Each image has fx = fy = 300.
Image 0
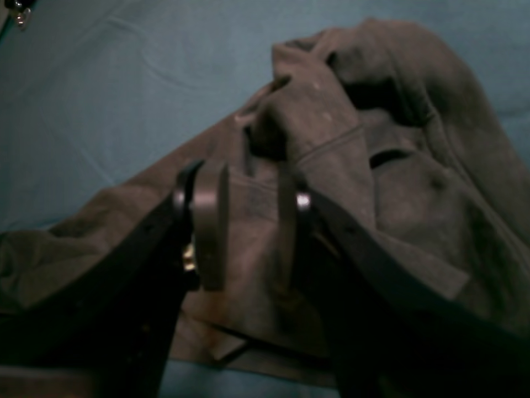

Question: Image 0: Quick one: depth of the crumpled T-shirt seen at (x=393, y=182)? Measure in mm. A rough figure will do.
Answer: 158 mm.

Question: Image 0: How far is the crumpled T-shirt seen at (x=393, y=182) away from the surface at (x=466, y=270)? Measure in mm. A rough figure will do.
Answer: 50 mm.

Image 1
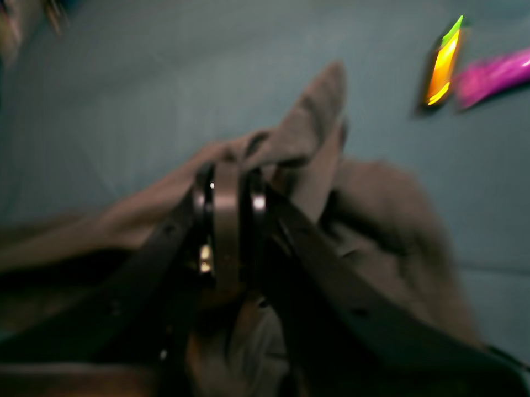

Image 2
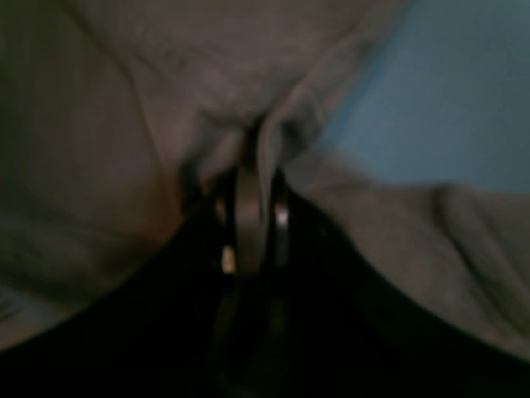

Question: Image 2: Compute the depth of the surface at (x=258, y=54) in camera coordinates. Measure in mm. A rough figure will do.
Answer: 114 mm.

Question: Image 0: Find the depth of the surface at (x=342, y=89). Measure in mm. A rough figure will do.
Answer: 152 mm.

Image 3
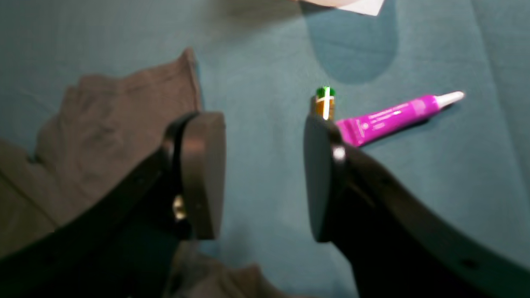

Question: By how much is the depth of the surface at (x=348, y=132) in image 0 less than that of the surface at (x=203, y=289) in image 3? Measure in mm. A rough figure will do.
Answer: 78 mm.

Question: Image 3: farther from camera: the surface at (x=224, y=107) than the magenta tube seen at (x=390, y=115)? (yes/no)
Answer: Yes.

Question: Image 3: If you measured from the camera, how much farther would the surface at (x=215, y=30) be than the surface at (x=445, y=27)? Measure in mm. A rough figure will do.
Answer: 41 mm.

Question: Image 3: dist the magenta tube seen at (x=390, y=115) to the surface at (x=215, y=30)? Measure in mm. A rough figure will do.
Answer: 170 mm.

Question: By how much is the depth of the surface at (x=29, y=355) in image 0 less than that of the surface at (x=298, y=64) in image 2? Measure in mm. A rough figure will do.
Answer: 70 mm.

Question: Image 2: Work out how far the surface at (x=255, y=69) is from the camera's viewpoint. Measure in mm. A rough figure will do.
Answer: 114 mm.

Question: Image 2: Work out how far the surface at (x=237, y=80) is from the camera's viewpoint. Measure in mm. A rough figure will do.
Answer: 115 mm.

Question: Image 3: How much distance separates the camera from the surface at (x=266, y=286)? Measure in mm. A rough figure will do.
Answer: 207 mm.

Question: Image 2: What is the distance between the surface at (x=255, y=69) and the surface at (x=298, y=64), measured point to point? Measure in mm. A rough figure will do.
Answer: 16 mm.

